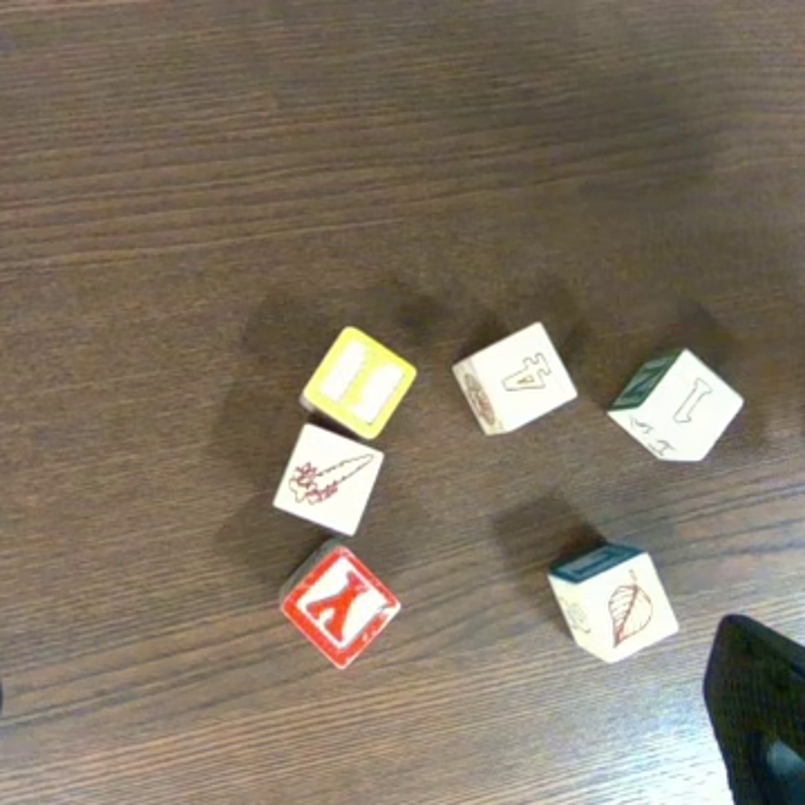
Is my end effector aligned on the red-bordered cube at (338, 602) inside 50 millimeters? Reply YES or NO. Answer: NO
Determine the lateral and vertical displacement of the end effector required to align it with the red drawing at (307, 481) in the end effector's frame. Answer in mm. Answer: left: 17 millimeters, down: 60 millimeters
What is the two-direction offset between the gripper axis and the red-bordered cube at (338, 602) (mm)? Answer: left: 6 millimeters, down: 95 millimeters
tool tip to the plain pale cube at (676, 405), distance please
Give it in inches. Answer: 8.2 inches
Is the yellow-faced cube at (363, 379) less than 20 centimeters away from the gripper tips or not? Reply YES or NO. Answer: YES
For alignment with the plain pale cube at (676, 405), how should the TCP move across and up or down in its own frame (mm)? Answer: right: 117 millimeters, down: 45 millimeters
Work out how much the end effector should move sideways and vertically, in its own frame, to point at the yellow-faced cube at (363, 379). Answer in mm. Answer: right: 2 millimeters, down: 31 millimeters
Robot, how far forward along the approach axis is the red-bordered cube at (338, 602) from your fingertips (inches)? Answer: 4.7 inches
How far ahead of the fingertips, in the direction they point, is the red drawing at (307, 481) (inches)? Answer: 5.5 inches
